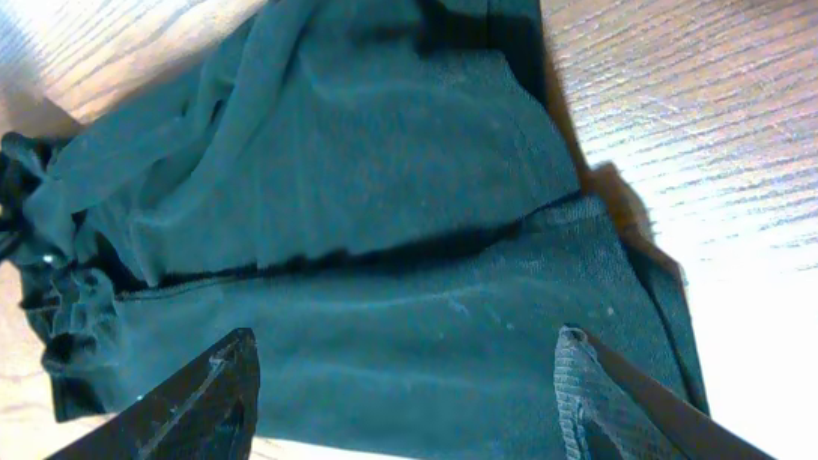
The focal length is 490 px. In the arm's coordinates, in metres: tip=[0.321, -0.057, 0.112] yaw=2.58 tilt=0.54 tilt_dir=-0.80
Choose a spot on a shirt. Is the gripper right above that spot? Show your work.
Shirt: pixel (379, 175)
Spot straight below the gripper: (553, 199)
Error right in the image ≈ -0.079 m
Error up in the image ≈ -0.001 m
Image right, in the arm's axes = (cos(yaw), sin(yaw)) = (cos(2.58), sin(2.58)) = (-0.846, 0.533)
Image up, in the arm's axes = (-sin(yaw), cos(yaw)) = (-0.533, -0.846)
Move = error right · image right + error up · image up = -0.079 · (-0.846, 0.533) + (-0.001) · (-0.533, -0.846) = (0.067, -0.041) m
New position = tip + move = (0.321, -0.057) + (0.067, -0.041) = (0.388, -0.098) m
Length of the move = √(0.067² + (-0.041)²) = 0.079 m
Lined up (within 0.02 m)? 0.079 ≥ 0.02, so no
